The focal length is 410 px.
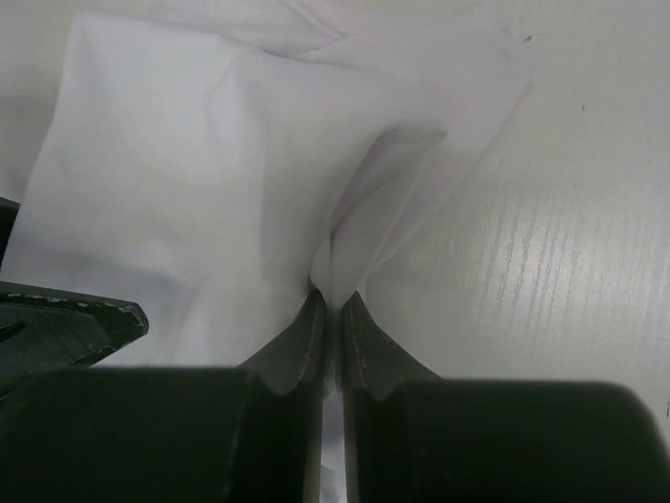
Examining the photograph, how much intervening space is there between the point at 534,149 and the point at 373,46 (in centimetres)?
8.2

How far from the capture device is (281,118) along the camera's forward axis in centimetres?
15.6

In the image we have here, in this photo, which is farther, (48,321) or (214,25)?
(214,25)

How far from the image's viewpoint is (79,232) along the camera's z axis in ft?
0.630

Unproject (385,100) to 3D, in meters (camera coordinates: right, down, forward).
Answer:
(0.017, -0.057, 0.155)

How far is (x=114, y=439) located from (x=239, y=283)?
14.4cm

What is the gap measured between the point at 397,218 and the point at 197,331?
9.9 centimetres

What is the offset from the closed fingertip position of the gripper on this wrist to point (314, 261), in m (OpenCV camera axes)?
(-0.008, -0.014, 0.006)

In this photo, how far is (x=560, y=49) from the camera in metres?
0.181

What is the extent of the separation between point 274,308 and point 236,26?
12.0 cm

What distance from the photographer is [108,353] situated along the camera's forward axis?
150 mm

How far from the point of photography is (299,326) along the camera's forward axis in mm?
107

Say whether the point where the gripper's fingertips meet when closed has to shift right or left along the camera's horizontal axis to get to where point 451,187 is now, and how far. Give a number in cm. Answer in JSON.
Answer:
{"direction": "right", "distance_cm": 5.0}

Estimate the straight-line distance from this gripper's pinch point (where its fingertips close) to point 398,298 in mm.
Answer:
45

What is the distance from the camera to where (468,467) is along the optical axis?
3.0 cm

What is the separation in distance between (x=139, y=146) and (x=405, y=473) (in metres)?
0.190

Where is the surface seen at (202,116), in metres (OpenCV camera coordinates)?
(-0.058, -0.057, 0.174)

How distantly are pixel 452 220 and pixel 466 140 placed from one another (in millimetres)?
34

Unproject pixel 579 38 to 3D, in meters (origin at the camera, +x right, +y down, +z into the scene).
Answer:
(0.105, -0.093, 0.181)

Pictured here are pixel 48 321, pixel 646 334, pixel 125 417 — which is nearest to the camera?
pixel 125 417

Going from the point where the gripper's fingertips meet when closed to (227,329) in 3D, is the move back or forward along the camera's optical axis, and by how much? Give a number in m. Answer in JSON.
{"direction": "forward", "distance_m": 0.025}

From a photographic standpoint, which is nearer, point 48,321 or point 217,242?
point 48,321

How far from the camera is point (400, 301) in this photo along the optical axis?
0.185 m

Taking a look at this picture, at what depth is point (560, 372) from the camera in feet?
0.558

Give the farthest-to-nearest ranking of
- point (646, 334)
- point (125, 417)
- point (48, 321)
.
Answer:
point (646, 334)
point (48, 321)
point (125, 417)

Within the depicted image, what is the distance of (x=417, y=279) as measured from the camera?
18.4 cm

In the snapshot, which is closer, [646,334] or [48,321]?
[48,321]
